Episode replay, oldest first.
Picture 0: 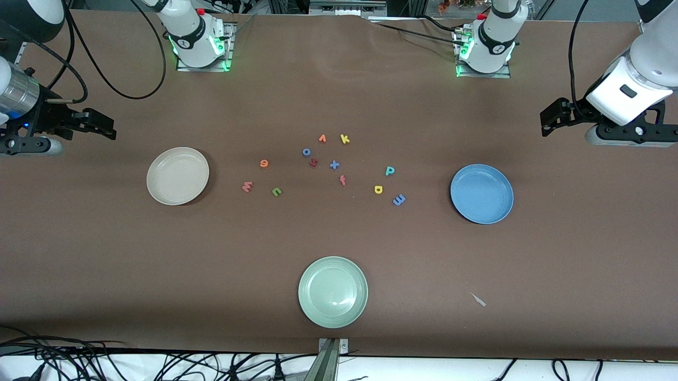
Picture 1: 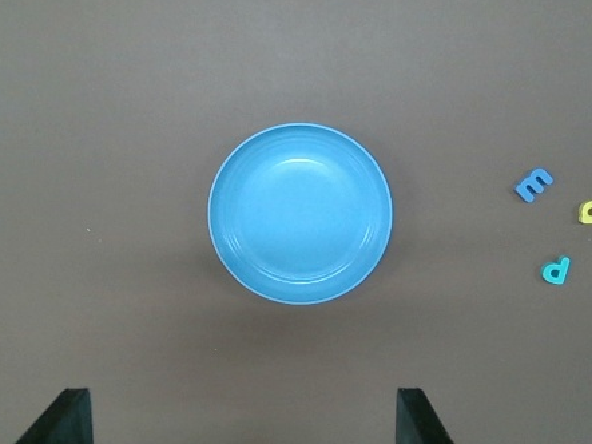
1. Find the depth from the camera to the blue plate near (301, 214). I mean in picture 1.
It's 22.5 in away.
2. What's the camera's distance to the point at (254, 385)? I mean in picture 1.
Maybe 24.2 in.
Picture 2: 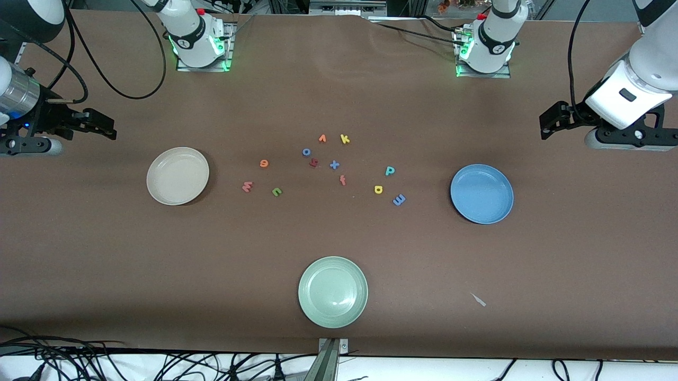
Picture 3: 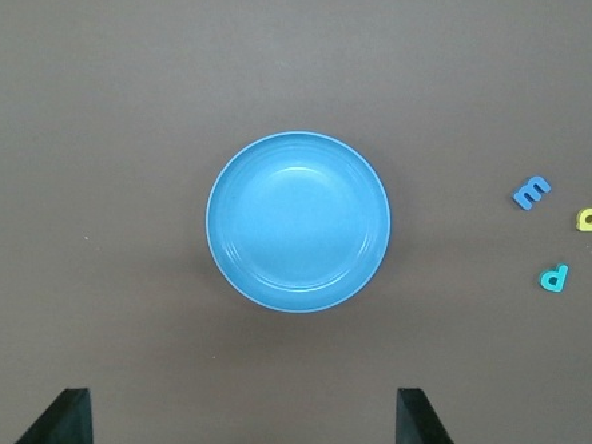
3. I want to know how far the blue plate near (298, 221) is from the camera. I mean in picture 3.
Roughly 22.5 in.
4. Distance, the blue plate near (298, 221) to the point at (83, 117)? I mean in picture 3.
~10.4 in
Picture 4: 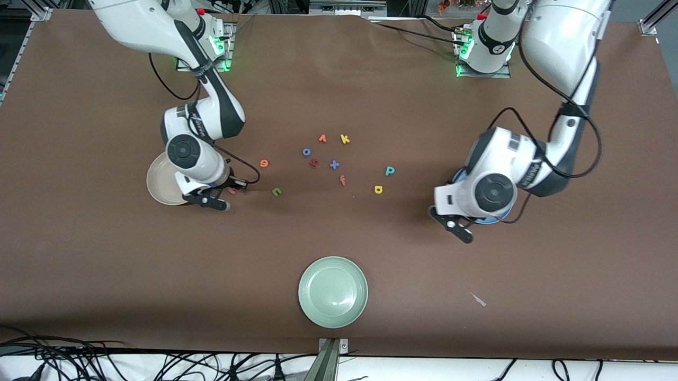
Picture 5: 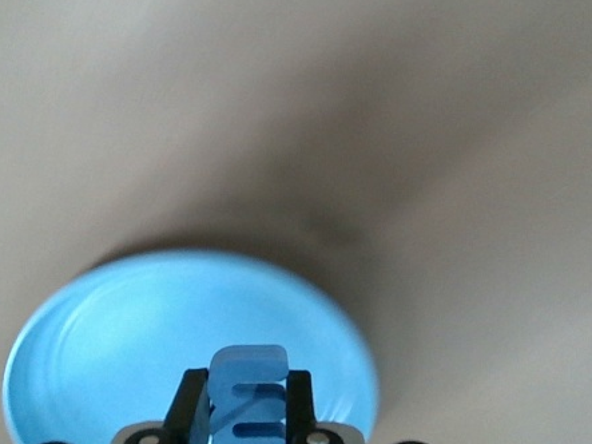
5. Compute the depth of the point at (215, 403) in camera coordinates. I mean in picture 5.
It's about 5.8 in away.
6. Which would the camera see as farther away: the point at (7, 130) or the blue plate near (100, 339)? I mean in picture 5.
The blue plate near (100, 339) is farther.
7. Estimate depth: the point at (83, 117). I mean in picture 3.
About 22.0 in.
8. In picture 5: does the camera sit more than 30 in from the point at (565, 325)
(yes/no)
No
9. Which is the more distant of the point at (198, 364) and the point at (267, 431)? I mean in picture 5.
The point at (198, 364) is the farther one.
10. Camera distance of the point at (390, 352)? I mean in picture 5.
Maybe 12.0 in.
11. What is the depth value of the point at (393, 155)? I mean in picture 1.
Its depth is about 22.4 in.
